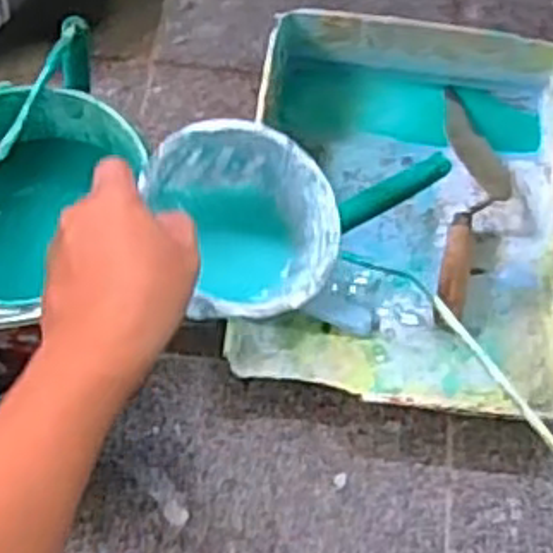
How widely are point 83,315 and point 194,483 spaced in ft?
1.207

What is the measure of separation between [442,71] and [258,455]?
40.5 cm

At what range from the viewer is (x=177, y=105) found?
93.5cm

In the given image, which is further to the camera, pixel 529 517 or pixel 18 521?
pixel 529 517

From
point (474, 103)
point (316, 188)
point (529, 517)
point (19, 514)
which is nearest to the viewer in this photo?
point (19, 514)

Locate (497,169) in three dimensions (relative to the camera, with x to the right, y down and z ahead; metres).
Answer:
(0.195, -0.095, 0.851)

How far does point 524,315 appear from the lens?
0.819 m

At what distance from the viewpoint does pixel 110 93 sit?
0.939m

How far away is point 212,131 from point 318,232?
92mm

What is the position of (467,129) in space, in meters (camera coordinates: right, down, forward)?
(0.181, -0.139, 0.909)

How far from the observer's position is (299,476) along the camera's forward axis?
788 mm

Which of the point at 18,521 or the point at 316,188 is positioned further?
the point at 316,188

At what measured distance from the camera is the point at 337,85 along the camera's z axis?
94.7cm

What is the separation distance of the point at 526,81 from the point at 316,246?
1.400ft

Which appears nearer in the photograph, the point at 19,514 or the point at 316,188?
the point at 19,514

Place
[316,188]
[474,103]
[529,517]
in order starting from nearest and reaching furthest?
[316,188] < [529,517] < [474,103]

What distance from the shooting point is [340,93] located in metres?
0.944

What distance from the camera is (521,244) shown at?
33.49 inches

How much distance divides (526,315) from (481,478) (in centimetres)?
14.0

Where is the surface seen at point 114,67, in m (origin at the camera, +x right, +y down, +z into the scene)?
(-0.159, -0.205, 0.953)

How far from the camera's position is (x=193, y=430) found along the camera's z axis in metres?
0.804

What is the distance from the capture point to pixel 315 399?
818 millimetres

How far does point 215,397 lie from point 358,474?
133mm
